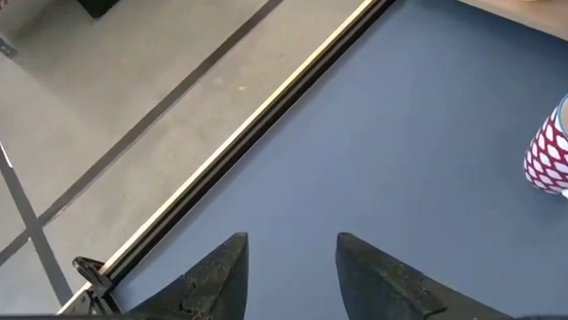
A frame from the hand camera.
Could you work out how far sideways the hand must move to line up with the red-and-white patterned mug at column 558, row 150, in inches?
right by 10.2
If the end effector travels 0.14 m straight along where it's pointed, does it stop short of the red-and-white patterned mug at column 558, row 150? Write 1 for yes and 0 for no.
1
